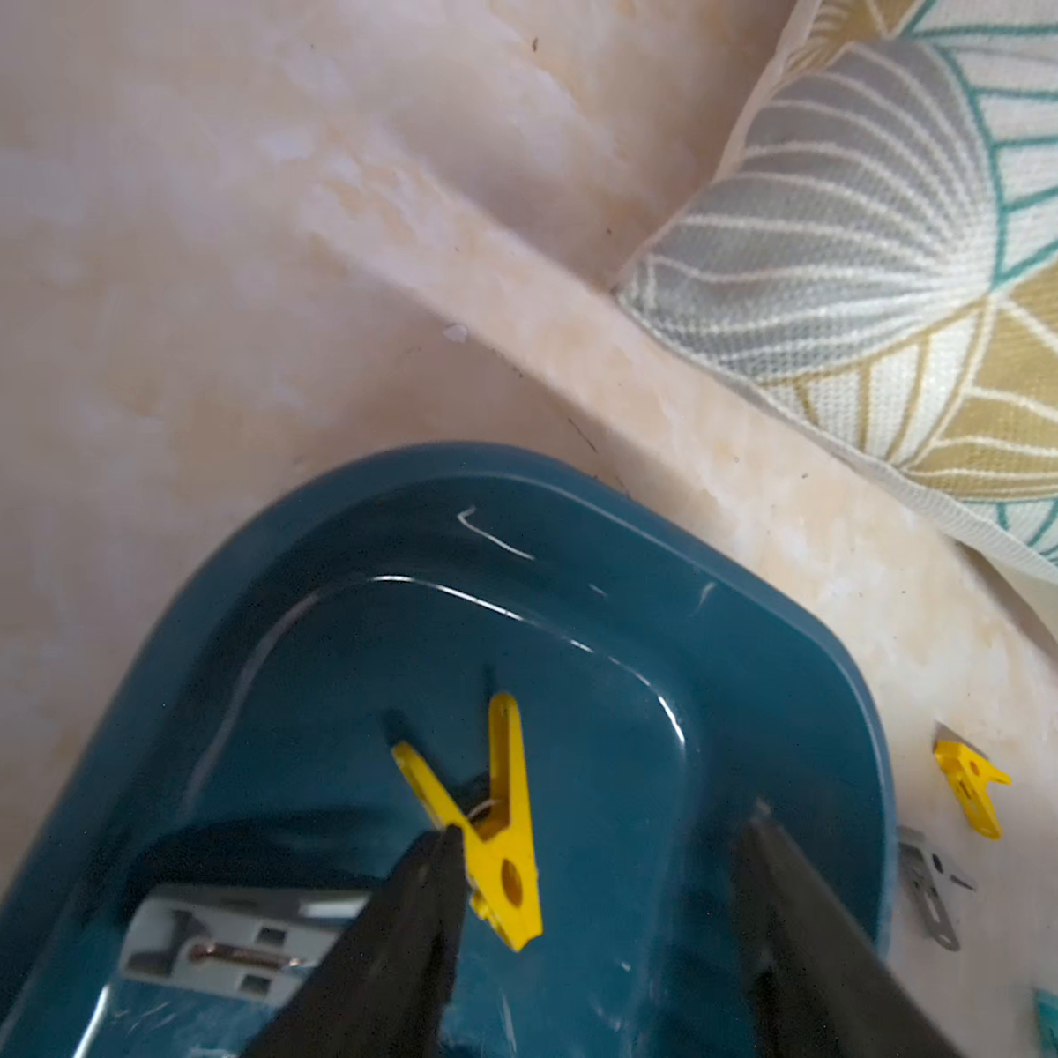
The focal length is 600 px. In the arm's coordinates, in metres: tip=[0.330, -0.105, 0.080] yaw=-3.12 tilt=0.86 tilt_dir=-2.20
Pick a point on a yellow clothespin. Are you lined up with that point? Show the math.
Yellow clothespin: at (502, 868)
Spot straight below the gripper: (447, 781)
Error right in the image: about 0.013 m
Error up in the image: about -0.018 m
Image right, in the arm's axes = (cos(yaw), sin(yaw)) = (cos(-3.12), sin(-3.12)) = (-1.000, -0.022)
Image up, in the arm's axes = (-sin(yaw), cos(yaw)) = (0.022, -1.000)
Move = error right * image right + error up * image up = 0.013 * (-1.000, -0.022) + (-0.018) * (0.022, -1.000) = (-0.013, 0.018) m
New position = tip + move = (0.330, -0.105) + (-0.013, 0.018) = (0.317, -0.087) m
Length of the move = sqrt((-0.013)^2 + 0.018^2) = 0.022 m
Lined up (within 0.02 m)? 0.022 >= 0.02, so no
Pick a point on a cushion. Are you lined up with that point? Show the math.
Cushion: at (1054, 244)
Spot straight below the gripper: (447, 781)
Error right in the image: about 0.075 m
Error up in the image: about 0.103 m
Image right, in the arm's axes = (cos(yaw), sin(yaw)) = (cos(-3.12), sin(-3.12)) = (-1.000, -0.022)
Image up, in the arm's axes = (-sin(yaw), cos(yaw)) = (0.022, -1.000)
Move = error right * image right + error up * image up = 0.075 * (-1.000, -0.022) + 0.103 * (0.022, -1.000) = (-0.073, -0.105) m
New position = tip + move = (0.330, -0.105) + (-0.073, -0.105) = (0.257, -0.210) m
Length of the move = sqrt((-0.073)^2 + (-0.105)^2) = 0.128 m
Lined up (within 0.02 m)? 0.128 >= 0.02, so no
